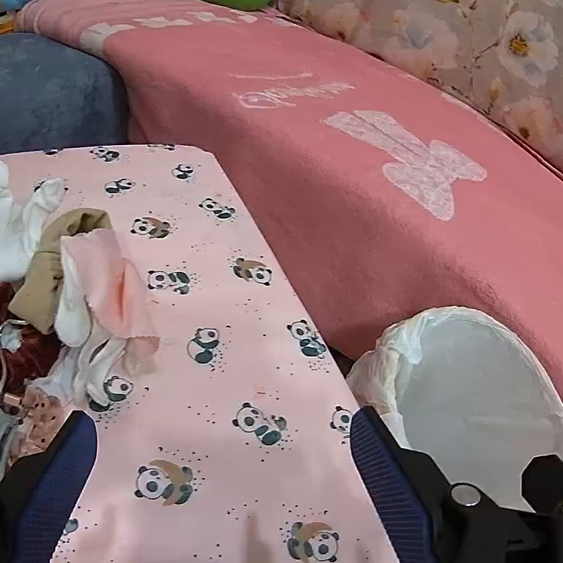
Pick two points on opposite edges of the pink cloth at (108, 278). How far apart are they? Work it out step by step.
True size ≈ 8.9 cm
Opposite edges: (88, 232), (144, 360)
Size in pixels = √((144 - 88)² + (360 - 232)²) = 140 px
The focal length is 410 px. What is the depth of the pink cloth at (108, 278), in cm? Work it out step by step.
Distance from the camera = focal length · true size / size in pixels = 410 · 8.9 / 140 = 26.1 cm
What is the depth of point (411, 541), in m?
0.071
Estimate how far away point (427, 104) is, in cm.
71.3
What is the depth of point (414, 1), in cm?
73.4
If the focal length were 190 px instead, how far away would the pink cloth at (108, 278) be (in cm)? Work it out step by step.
Distance from the camera = focal length · true size / size in pixels = 190 · 8.9 / 140 = 12.1 cm
